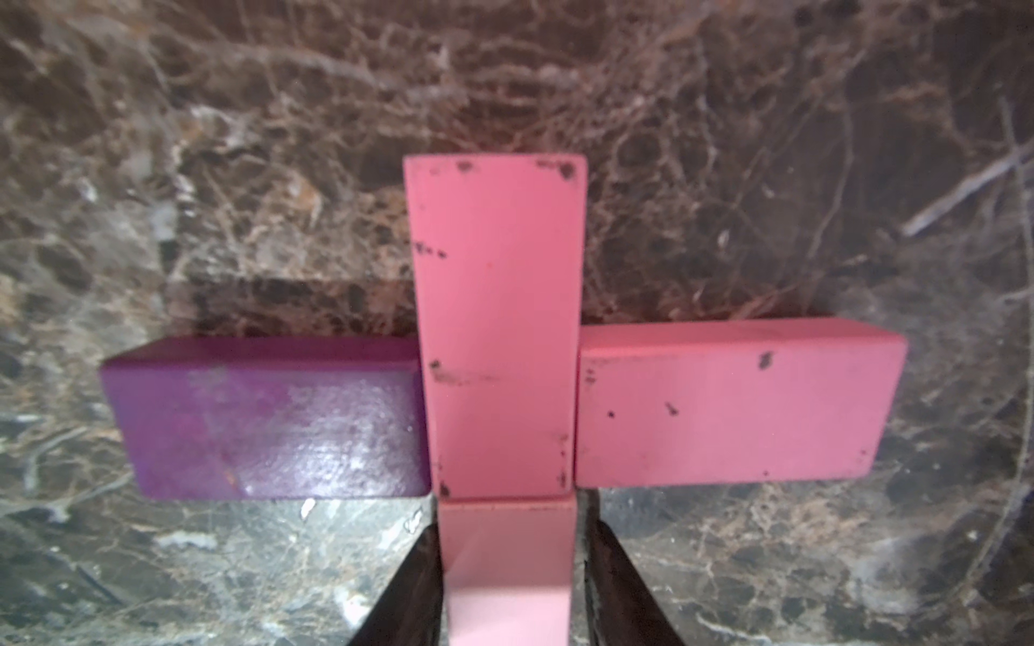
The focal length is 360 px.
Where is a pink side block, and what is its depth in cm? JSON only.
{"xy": [733, 403], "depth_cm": 7.0}
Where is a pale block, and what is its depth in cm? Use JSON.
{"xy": [507, 588], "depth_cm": 8.2}
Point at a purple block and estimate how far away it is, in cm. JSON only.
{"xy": [268, 420], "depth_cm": 7.0}
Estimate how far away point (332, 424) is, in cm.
7.1
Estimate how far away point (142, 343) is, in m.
0.080
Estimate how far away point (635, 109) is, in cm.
6.7
